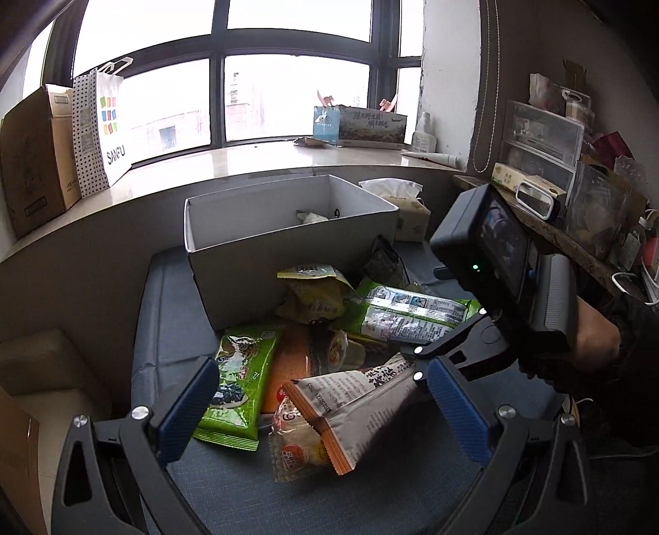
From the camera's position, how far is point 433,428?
21.7cm

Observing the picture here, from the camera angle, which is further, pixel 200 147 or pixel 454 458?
pixel 200 147

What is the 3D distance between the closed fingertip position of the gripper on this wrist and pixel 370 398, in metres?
0.07

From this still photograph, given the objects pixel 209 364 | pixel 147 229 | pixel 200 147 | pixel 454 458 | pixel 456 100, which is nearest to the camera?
pixel 209 364

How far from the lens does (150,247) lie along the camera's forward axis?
448 millimetres

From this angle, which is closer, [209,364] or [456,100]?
[209,364]

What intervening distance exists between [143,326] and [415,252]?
50.9cm

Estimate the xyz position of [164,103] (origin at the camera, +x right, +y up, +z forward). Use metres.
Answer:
(-0.626, 0.709, 0.645)

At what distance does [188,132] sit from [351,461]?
112.1 centimetres

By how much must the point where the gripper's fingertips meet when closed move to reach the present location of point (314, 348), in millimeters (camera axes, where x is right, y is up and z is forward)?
(-12, -40, 165)

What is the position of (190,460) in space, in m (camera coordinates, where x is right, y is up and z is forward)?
(-0.130, -0.169, 0.175)

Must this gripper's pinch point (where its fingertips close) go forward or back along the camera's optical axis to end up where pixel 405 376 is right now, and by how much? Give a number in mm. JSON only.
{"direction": "forward", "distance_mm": 66}

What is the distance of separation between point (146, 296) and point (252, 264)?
0.24 m

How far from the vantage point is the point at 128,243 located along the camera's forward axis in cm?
41.5

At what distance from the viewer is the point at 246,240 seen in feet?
0.86

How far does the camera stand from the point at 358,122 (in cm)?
76.6

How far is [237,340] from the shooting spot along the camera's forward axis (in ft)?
0.91

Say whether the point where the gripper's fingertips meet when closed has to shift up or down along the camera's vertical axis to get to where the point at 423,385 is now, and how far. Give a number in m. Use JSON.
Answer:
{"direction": "down", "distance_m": 0.046}

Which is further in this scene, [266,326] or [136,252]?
[136,252]

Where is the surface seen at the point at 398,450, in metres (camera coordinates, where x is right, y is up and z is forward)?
(0.072, -0.161, 0.200)

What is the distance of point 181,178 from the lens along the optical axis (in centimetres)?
46.5

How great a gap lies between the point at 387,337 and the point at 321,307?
82 mm

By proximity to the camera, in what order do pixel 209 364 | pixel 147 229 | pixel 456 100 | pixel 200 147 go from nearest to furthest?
1. pixel 209 364
2. pixel 147 229
3. pixel 456 100
4. pixel 200 147

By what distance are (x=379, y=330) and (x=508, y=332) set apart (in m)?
0.15

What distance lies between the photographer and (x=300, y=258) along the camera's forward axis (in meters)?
0.31

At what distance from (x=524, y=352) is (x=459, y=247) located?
0.09 meters

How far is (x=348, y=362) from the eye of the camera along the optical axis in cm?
25.9
